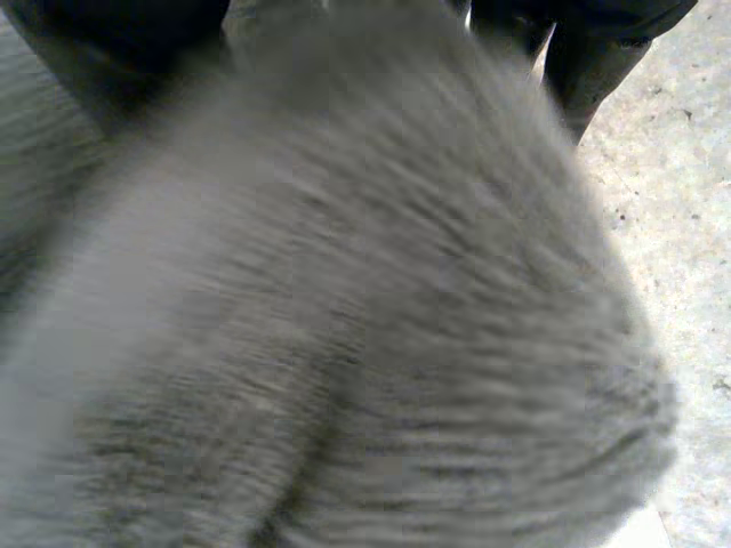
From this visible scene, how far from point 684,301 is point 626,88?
238 millimetres

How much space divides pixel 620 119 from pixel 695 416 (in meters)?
0.33

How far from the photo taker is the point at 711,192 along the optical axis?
0.45 metres

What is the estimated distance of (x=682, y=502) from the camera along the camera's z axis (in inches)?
19.44

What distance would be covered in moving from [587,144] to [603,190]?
0.06 meters

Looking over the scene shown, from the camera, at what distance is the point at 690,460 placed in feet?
1.59

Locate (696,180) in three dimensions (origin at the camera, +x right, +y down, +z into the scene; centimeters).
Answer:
(34.1, -9.1, 45.3)

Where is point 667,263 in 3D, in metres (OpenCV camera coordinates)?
(0.328, -0.008, 0.478)

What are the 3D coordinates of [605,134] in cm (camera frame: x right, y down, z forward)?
(27.5, -15.3, 50.3)

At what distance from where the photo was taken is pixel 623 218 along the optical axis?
1.646 feet

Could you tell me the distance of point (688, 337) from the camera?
473 millimetres

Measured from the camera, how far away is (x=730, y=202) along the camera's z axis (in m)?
0.44

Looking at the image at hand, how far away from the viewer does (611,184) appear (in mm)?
505

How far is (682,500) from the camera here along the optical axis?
0.49 m

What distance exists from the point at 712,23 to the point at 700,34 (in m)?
0.01

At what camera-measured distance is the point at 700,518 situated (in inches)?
19.06
